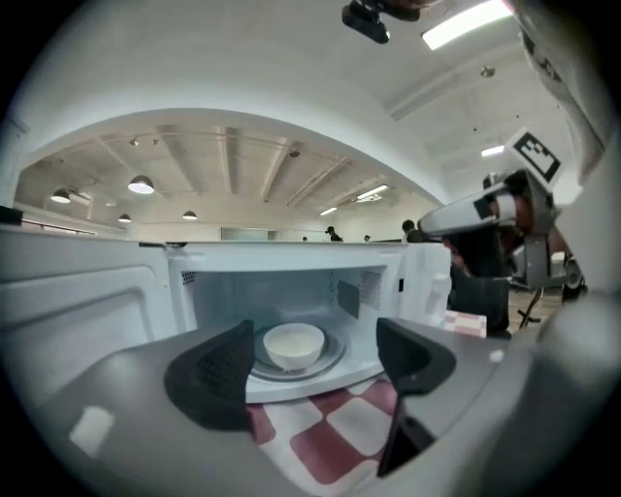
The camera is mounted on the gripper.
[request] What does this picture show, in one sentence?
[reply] It shows a wide-angle view from a robot gripper looking into an open microwave with a white bowl inside, set in a large bright room.
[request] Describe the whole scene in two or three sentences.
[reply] A gripper with two dark-tipped fingers faces an open white microwave that has a white bowl inside. The microwave stands on a red and white checkered cloth, and a robot arm is visible to the right. Behind it is a large room with a white ceiling, beams and hanging lights.
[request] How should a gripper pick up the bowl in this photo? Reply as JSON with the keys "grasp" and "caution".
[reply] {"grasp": "pinch the rim or hold the bowl gently by opposite sides", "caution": "keep it upright and avoid bumping the walls around it"}
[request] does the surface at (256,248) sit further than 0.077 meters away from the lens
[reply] Yes.
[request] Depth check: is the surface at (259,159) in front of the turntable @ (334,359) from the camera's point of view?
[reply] No.
